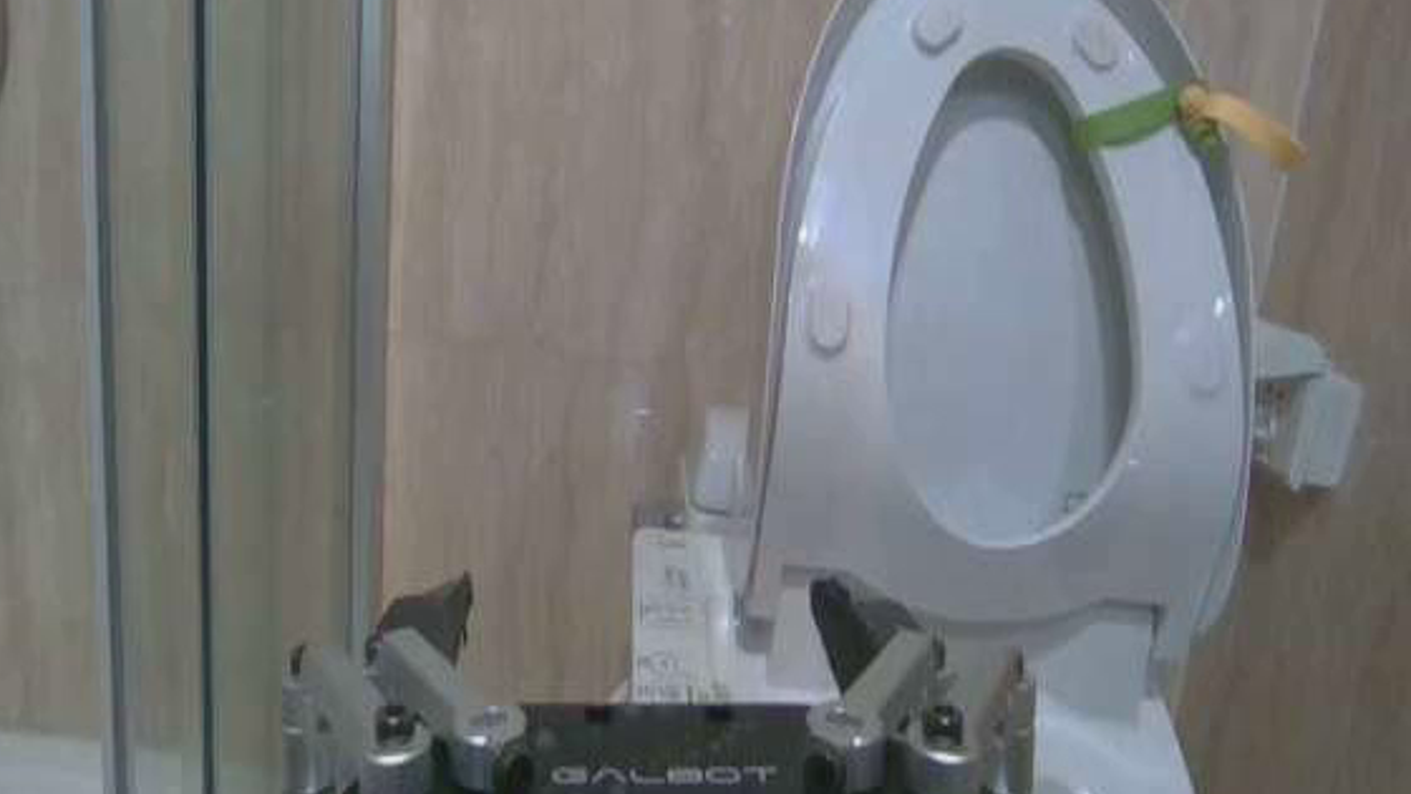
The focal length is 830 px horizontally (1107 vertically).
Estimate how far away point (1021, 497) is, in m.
0.733
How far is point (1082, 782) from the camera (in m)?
0.688
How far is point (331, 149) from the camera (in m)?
0.891
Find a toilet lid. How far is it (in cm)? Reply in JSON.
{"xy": [1011, 424], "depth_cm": 72.7}
